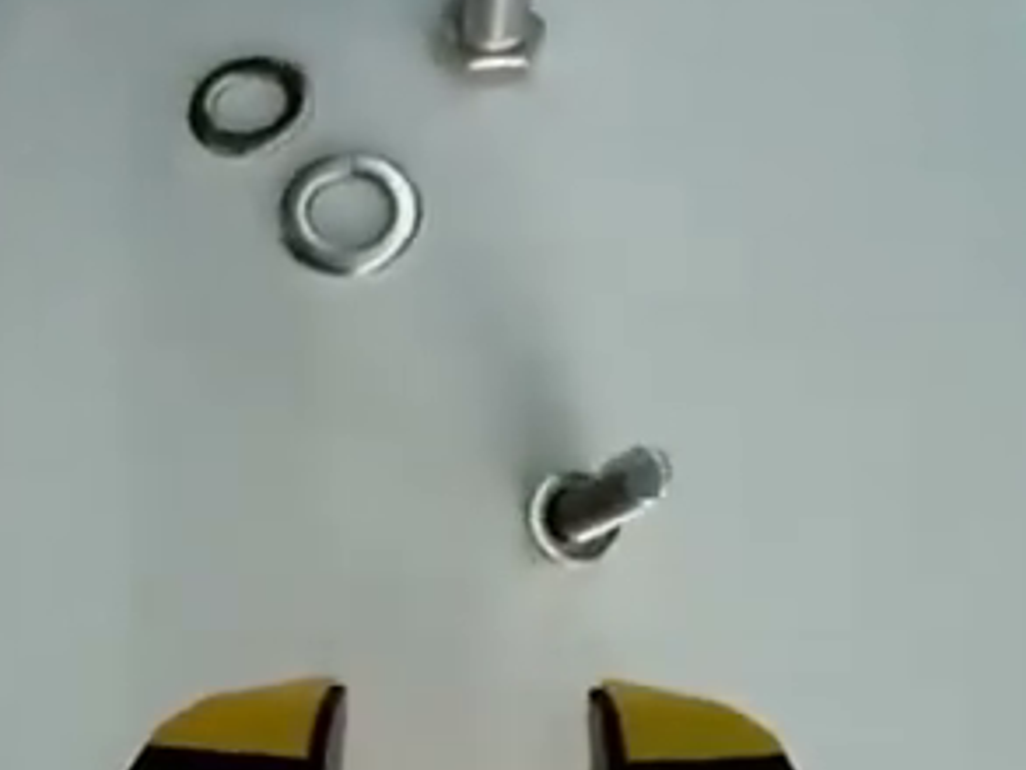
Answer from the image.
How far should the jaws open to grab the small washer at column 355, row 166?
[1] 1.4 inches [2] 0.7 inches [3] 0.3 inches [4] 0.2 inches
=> 1
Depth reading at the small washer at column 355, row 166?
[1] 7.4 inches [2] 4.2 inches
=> 1
